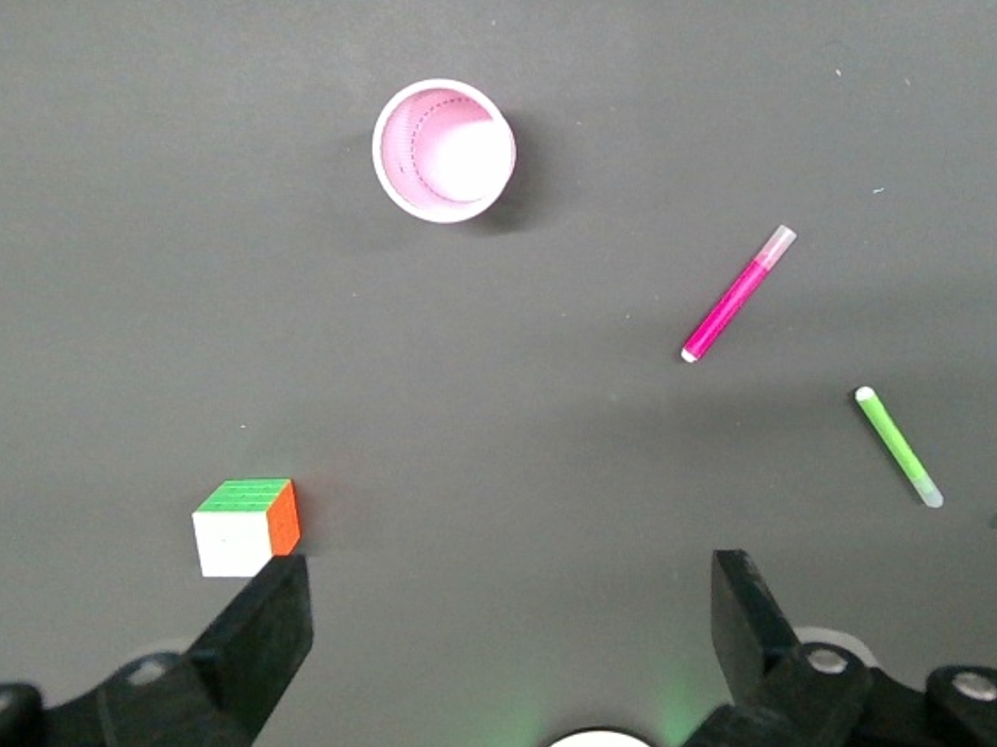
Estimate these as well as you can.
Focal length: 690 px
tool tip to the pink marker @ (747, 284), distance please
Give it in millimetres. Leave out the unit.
437

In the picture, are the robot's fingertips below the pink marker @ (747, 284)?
yes

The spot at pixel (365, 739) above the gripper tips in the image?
no

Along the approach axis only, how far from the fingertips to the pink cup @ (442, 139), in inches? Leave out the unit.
15.1

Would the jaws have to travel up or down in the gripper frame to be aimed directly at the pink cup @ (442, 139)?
up

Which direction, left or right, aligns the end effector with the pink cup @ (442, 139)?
left

